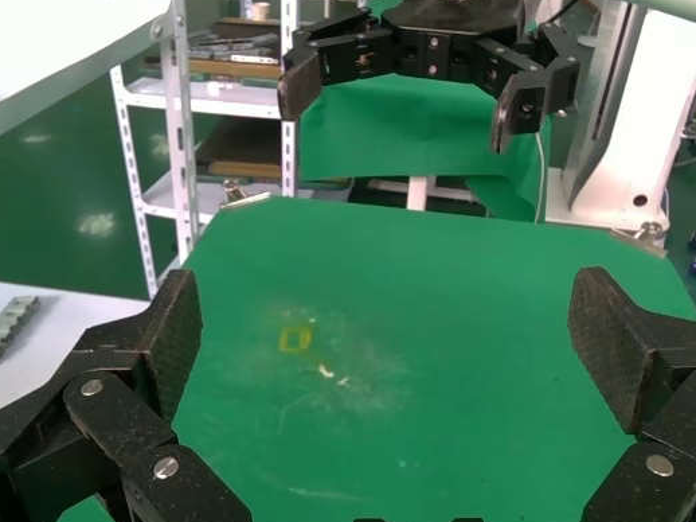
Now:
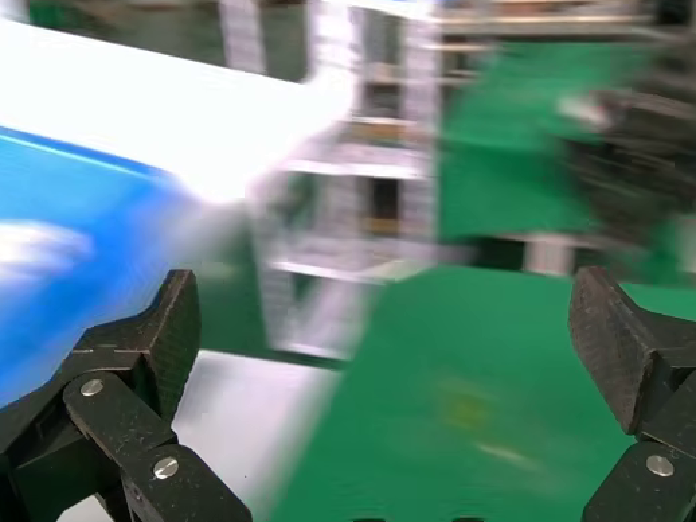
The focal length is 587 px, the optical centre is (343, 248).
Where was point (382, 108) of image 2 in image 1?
[259, 48]
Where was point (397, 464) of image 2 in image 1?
[221, 391]
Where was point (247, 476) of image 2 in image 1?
hidden
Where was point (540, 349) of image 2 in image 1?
[381, 276]
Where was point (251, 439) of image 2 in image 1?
hidden
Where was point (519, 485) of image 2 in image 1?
[344, 404]
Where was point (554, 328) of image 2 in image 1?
[396, 257]
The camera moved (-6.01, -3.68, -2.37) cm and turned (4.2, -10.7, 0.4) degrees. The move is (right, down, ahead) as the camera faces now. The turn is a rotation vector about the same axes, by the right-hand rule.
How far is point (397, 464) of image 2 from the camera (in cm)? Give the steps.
Same point in image 1: (221, 391)
Lens distortion: small
Corrected for the turn = (221, 391) rotated by (-4.2, 10.7, -0.4) degrees = (332, 435)
Disparity in x = 332 - 397 = -65 px
Pixels from centre = 332 - 343 = -11 px
Depth = (focal length × move right - pixels from centre × move ahead) / disparity = (587 × (-6.01) - (-11) × (-2.37)) / (-65) = (-3527.87 - 26.07) / (-65) = -3553.94 / (-65) = 54.7 cm
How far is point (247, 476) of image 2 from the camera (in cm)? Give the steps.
Same point in image 1: hidden, so can't triangulate
Estimated depth ≈ 68.8 cm
